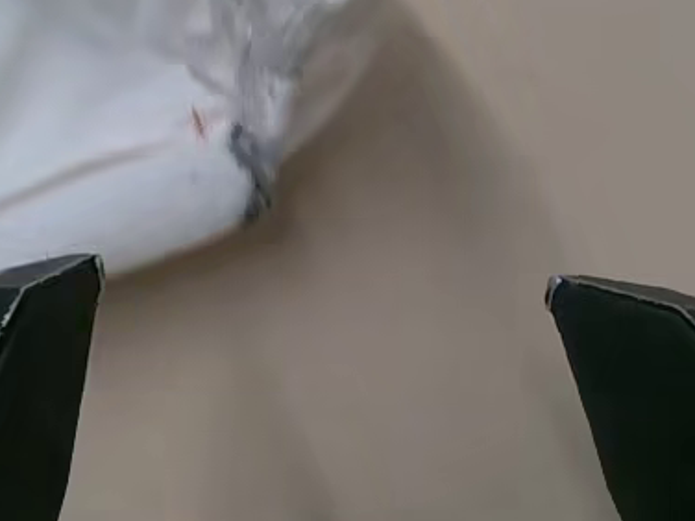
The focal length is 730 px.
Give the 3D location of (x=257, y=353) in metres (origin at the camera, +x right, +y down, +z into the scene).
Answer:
(-0.021, 0.022, 0.171)

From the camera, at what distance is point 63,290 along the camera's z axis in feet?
0.263

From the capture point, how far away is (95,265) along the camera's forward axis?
3.77 inches

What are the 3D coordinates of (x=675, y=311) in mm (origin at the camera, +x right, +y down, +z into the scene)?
(34, 5, 79)

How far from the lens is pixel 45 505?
7.2 centimetres

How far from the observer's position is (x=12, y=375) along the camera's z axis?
0.064 meters

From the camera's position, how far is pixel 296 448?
15.9cm

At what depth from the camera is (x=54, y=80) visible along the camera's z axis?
0.733ft

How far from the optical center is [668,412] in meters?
0.079

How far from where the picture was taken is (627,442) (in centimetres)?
8.7

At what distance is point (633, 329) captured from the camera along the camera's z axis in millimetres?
86

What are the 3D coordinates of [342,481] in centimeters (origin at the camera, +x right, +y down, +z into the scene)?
(-0.1, 4.7, 15.6)
